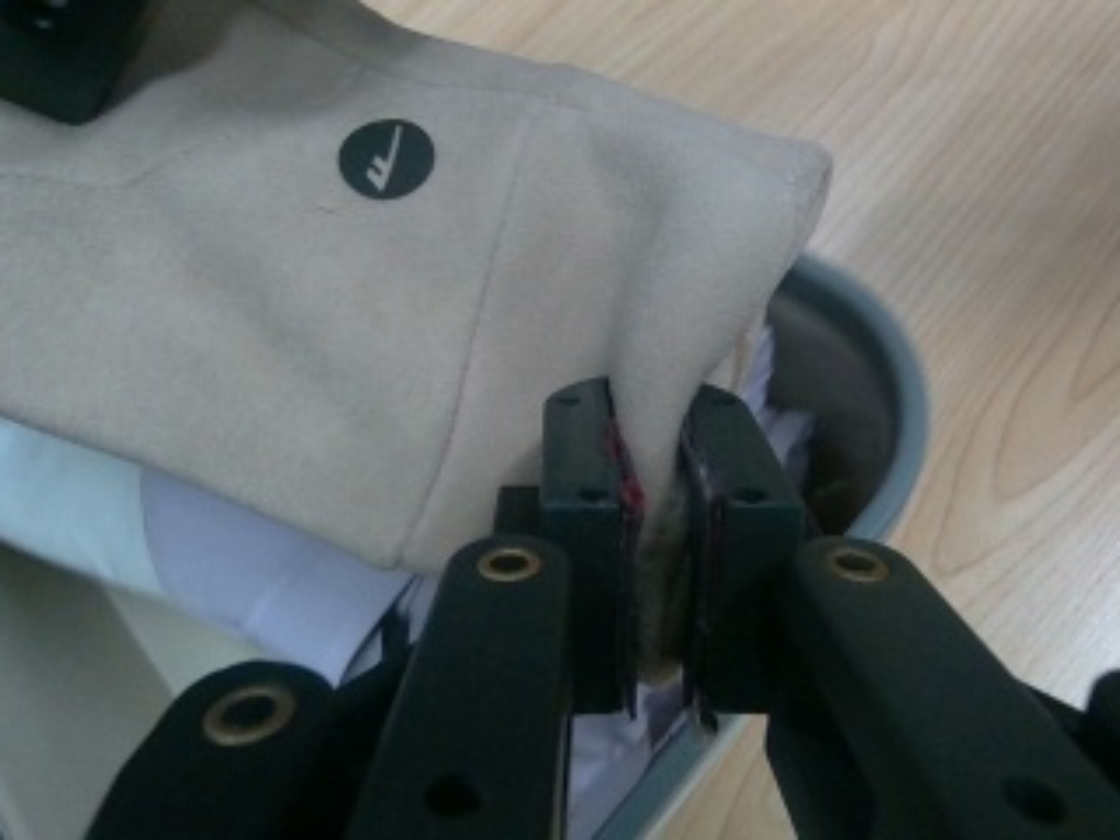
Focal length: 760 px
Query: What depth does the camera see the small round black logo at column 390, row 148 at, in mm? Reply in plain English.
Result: Relative to the camera, the small round black logo at column 390, row 148 sits at a depth of 130 mm.
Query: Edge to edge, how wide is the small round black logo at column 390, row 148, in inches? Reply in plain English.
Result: In reality, the small round black logo at column 390, row 148 is 0.6 in wide.
